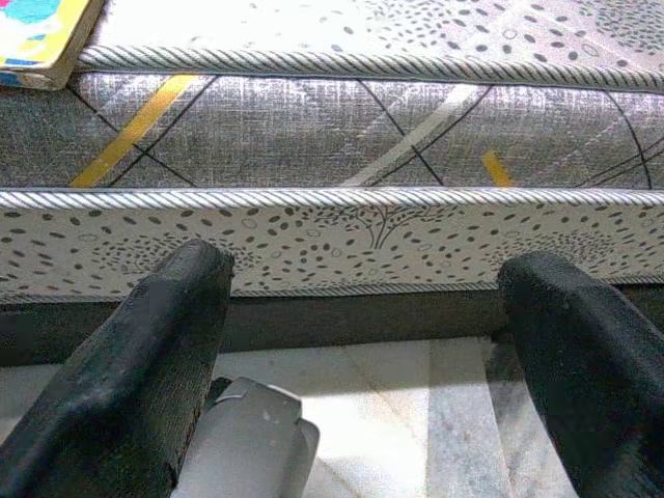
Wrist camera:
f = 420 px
How far does the camera sit from the surface at <73, 244>? Approx. 0.261 meters
From this vantage point, how far off is the surface at <259, 362>? Approx. 0.545 meters
what is distance of the surface at <377, 222> to the camera Approx. 0.272 meters
How far from the camera would you say the surface at <472, 341> is? Approx. 0.602 meters
Find the real distance, not the image one, between the surface at <94, 68> and the surface at <185, 142>. Approx. 0.049 meters
Quick one: depth of the surface at <421, 241>? Approx. 0.297 meters
